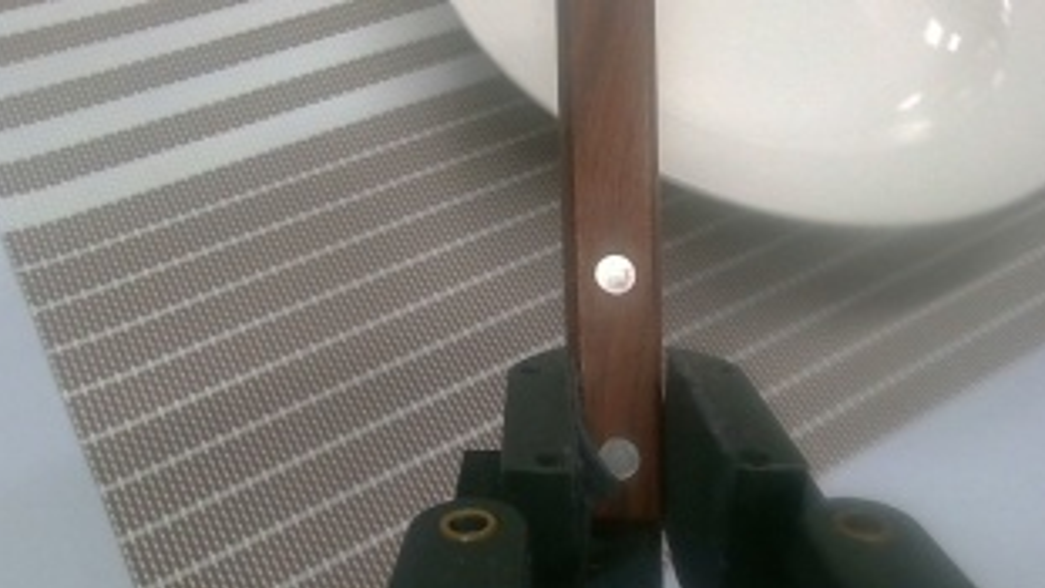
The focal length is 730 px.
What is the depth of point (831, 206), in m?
0.180
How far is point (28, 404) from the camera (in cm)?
16.9
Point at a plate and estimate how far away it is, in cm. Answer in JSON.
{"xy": [892, 112], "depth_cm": 22.5}
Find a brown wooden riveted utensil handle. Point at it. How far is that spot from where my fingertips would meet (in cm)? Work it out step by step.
Where the fingertips would meet: pixel (609, 416), depth ≈ 11.2 cm
Brown wooden riveted utensil handle: pixel (626, 401), depth ≈ 9.6 cm
Ahead = object depth - fingertip depth = 9.6 - 11.2 = -1.6 cm
Right of the fingertips ≈ 0.1 cm
Down from the fingertips ≈ -0.2 cm
Distance = √(ahead² + right² + down²) = √((-1.6)² + 0.1² + (-0.2)²) = 1.6 cm
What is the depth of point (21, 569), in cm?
15.6
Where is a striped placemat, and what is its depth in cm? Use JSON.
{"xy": [263, 162], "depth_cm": 20.3}
